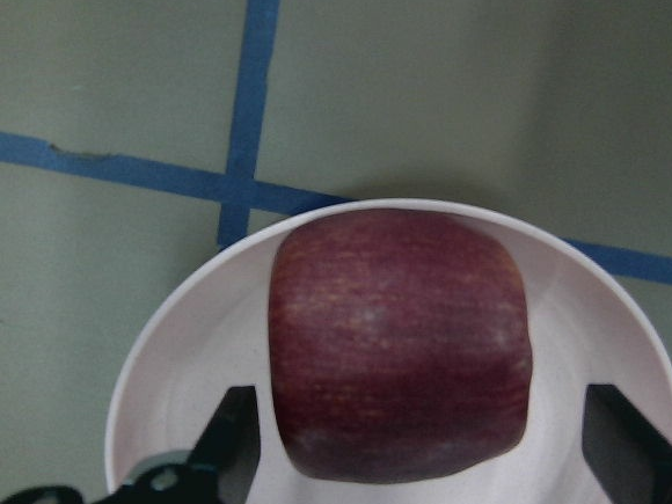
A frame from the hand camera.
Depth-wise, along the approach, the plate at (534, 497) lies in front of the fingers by 1.9 inches.
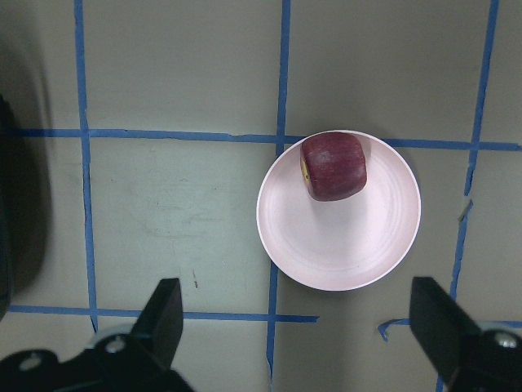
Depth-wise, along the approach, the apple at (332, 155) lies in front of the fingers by 9.8 inches.
